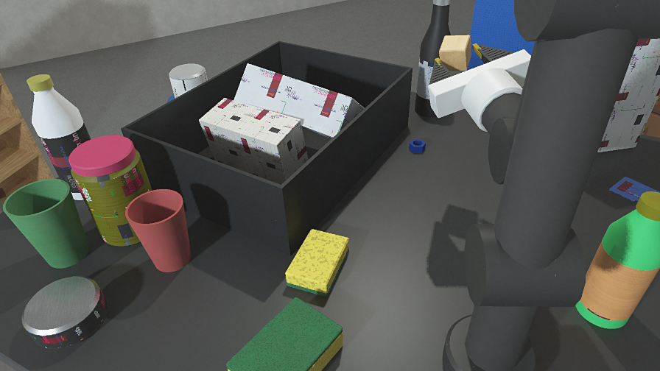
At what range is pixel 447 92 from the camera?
55.4cm

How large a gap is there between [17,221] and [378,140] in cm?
53.4

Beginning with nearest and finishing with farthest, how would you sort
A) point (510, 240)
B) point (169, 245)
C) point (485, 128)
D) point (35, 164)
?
point (510, 240) → point (485, 128) → point (169, 245) → point (35, 164)

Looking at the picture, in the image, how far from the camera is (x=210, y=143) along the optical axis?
0.778 m

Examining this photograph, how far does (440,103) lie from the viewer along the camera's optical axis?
564 millimetres

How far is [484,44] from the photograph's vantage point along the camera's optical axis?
236.8 centimetres

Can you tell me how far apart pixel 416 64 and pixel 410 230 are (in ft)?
7.667

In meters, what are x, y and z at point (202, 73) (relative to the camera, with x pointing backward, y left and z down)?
(-0.835, 0.234, -0.205)

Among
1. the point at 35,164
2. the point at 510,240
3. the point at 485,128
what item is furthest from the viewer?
the point at 35,164

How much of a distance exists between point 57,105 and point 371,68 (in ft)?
1.726

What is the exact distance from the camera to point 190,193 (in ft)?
2.231

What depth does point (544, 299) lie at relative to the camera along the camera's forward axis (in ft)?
1.192

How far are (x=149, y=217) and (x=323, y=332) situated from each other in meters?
0.286

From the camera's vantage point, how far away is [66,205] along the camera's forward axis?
583 mm

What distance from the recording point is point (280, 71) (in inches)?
38.40

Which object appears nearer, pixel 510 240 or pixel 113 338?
pixel 510 240

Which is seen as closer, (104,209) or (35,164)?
(104,209)

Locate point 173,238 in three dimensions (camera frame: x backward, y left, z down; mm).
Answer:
(-577, 199, 67)

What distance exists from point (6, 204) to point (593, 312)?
0.724 metres

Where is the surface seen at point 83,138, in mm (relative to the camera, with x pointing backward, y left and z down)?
(-700, 380, -73)

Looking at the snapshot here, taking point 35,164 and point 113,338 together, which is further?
point 35,164

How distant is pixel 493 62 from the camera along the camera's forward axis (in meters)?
0.563

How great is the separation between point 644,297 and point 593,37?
44.3 centimetres
